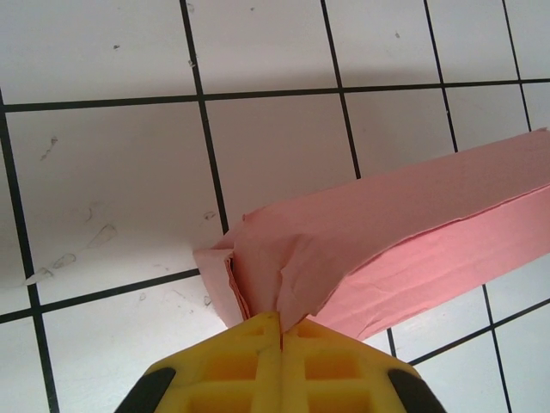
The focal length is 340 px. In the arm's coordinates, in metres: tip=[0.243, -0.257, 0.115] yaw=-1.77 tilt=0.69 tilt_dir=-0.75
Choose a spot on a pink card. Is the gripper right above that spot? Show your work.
Pink card: pixel (367, 253)
Where the gripper would land: (203, 289)
Gap right in the picture ≈ 0.010 m
Gap up in the picture ≈ 0.021 m
Picture right, in the arm's axes = (cos(yaw), sin(yaw)) = (cos(-1.77), sin(-1.77)) = (-0.198, -0.980)
Picture up, in the arm's axes = (-sin(yaw), cos(yaw)) = (0.980, -0.198)
Move = gap right · picture right + gap up · picture up = 0.010 · (-0.198, -0.980) + 0.021 · (0.980, -0.198) = (0.019, -0.014) m
Goal = tip + move = (0.243, -0.257) + (0.019, -0.014) = (0.262, -0.271) m
Length of the move = √(0.019² + (-0.014)²) = 0.024 m
Lined up (within 0.02 m)? 0.024 ≥ 0.02, so no
